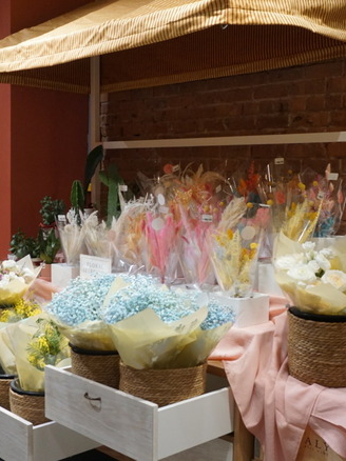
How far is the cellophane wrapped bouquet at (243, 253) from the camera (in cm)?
232.6
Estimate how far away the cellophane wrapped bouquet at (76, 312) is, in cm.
201.8
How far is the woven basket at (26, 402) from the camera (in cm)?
226.8
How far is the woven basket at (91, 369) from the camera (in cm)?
202.9
